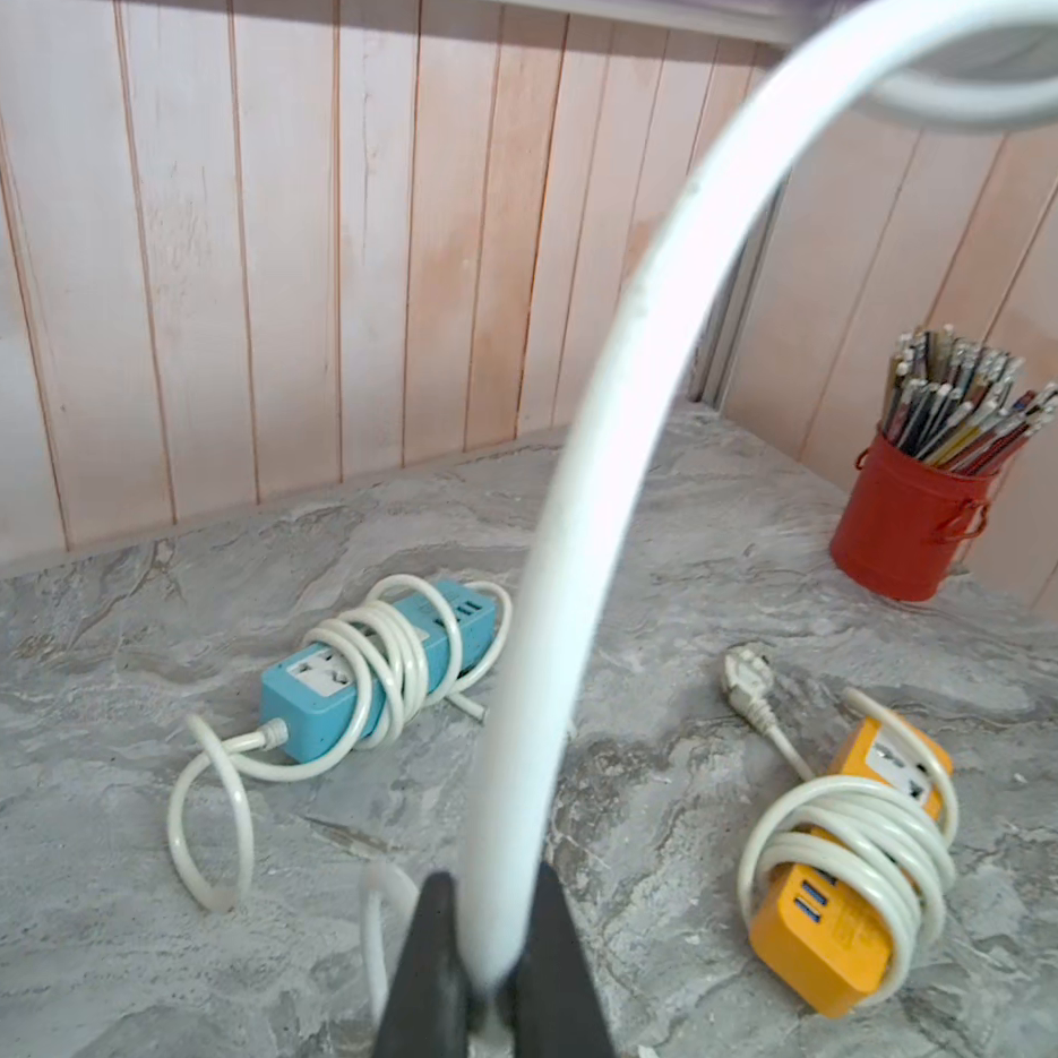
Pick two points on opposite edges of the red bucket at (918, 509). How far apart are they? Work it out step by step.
Real span ≈ 10.9 cm
Edge pixels: (886, 596), (929, 468)
Span in pixels = √((929 − 886)² + (596 − 468)²) = 135 px
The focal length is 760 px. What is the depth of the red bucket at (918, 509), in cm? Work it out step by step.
Distance = focal length × real span / span in pixels = 760 × 10.9 / 135 = 61.4 cm
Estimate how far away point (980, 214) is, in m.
0.68
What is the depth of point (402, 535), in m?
0.60
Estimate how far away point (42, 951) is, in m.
0.33
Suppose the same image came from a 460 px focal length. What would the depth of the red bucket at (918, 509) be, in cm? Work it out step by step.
Distance = focal length × real span / span in pixels = 460 × 10.9 / 135 = 37.1 cm
